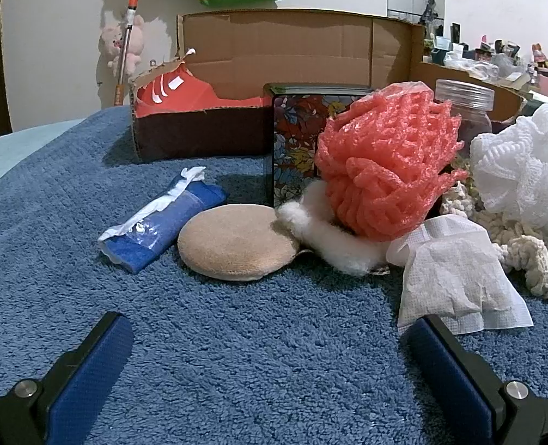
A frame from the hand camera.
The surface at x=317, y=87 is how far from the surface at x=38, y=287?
6.7 inches
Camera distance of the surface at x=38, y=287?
4.7 inches
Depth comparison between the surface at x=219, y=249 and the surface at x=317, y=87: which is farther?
The surface at x=317, y=87
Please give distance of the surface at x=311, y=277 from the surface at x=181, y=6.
52.9 inches
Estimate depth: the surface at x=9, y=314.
4.0 inches
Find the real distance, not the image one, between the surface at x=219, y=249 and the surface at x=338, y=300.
2.0 inches
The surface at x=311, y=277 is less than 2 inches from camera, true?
No
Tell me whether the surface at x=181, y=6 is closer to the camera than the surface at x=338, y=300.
No
